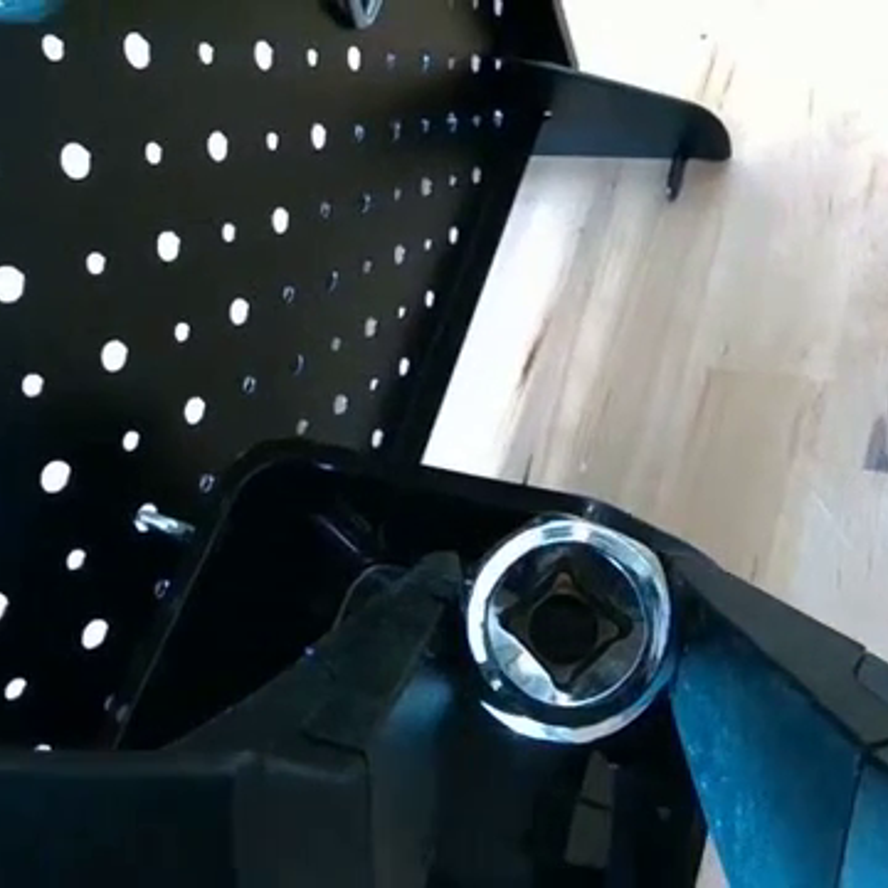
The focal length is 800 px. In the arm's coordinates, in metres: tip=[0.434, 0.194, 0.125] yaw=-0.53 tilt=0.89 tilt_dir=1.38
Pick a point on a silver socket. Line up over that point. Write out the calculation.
Silver socket: pixel (566, 627)
Where the gripper would land: (573, 590)
Gap right in the picture ≈ 0.000 m
Gap up in the picture ≈ -0.007 m
Picture right, in the arm's axes = (cos(yaw), sin(yaw)) = (cos(-0.53), sin(-0.53)) = (0.863, -0.506)
Picture up, in the arm's axes = (-sin(yaw), cos(yaw)) = (0.506, 0.863)
Move = gap right × picture right + gap up × picture up = 0.000 × (0.863, -0.506) + (-0.007) × (0.506, 0.863) = (-0.004, -0.006) m
Goal = tip + move = (0.434, 0.194) + (-0.004, -0.006) = (0.430, 0.188) m
Distance to move = √((-0.004)² + (-0.006)²) = 0.007 m
Lined up before moving (within 0.02 m)? 0.007 < 0.02, so yes
